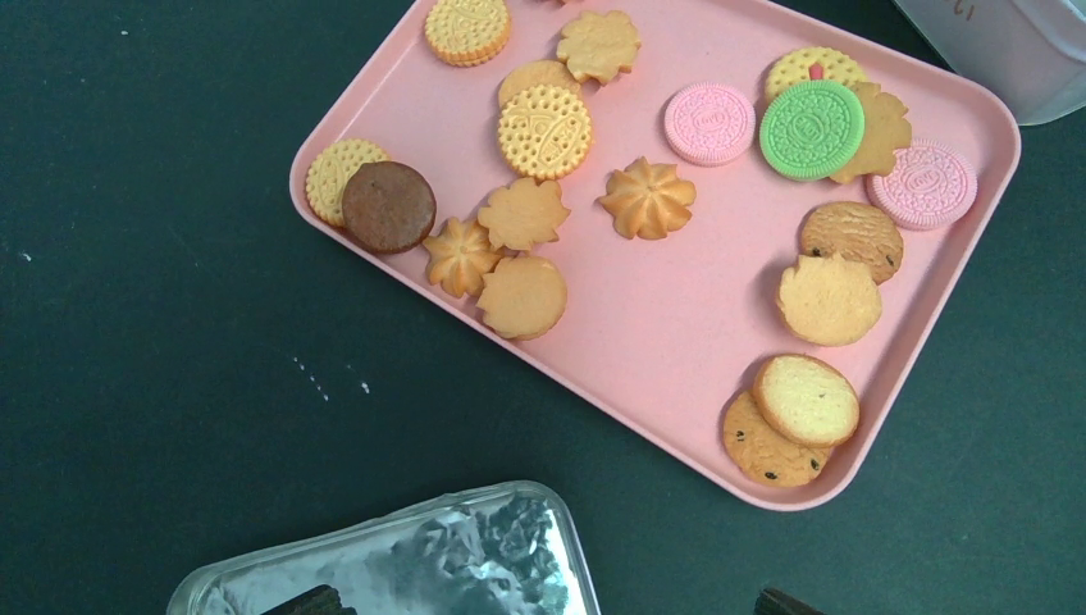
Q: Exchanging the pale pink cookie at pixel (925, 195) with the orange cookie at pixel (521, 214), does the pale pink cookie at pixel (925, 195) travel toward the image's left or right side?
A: left
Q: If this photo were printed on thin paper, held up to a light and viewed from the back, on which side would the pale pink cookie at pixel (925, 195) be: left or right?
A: left
